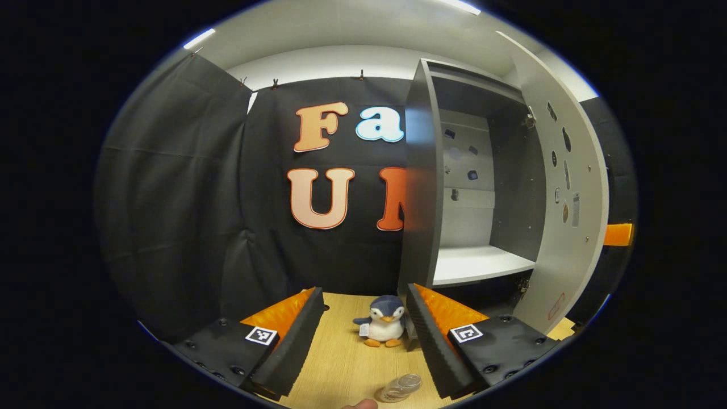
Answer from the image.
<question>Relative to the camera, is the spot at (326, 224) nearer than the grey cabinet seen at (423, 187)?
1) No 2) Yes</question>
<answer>1)</answer>
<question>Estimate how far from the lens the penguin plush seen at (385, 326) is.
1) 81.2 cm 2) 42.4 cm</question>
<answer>2)</answer>
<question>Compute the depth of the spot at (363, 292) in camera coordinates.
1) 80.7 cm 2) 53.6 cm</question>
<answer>1)</answer>
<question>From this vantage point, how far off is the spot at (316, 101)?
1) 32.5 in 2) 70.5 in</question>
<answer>1)</answer>
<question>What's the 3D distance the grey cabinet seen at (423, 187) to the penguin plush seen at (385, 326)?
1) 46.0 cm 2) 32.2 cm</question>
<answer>1)</answer>
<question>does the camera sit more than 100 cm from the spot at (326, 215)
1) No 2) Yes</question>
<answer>1)</answer>
